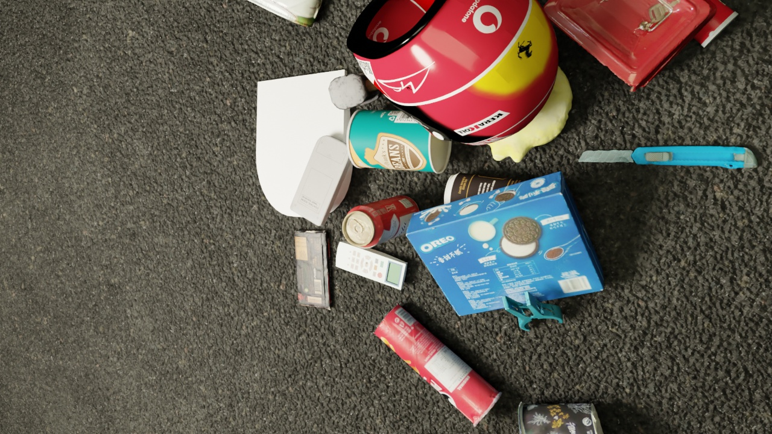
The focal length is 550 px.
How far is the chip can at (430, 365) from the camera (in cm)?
95.5
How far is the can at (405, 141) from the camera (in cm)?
90.1
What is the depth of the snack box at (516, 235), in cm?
82.9
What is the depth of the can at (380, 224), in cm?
89.9
